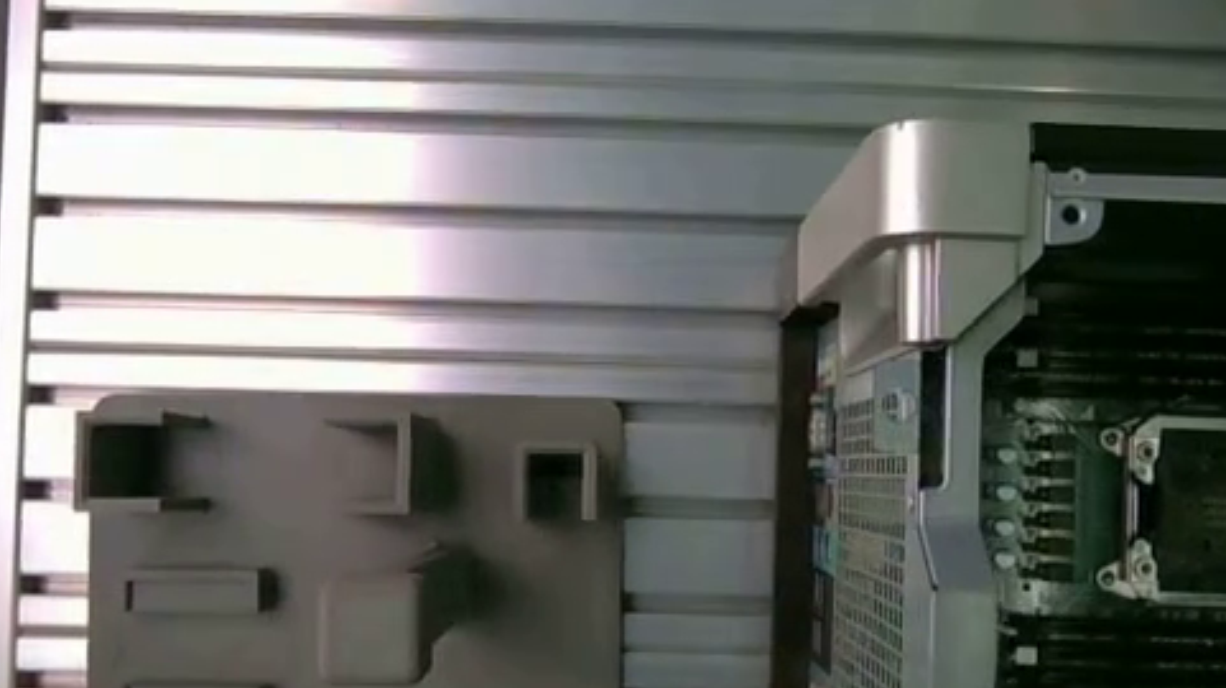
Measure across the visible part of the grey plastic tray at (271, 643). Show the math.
Real size ≈ 22.0 cm
Opposite edges: (87, 648), (623, 648)
Size in pixels = 623 - 87 = 536 px
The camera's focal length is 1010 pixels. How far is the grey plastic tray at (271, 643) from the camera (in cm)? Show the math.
Depth = focal length * real size / size in pixels = 1010 * 22.0 / 536 = 41.5 cm
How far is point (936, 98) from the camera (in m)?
0.426
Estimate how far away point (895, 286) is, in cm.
27.2
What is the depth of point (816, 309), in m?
0.373
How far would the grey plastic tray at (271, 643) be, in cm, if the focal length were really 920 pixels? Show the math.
Depth = focal length * real size / size in pixels = 920 * 22.0 / 536 = 37.8 cm
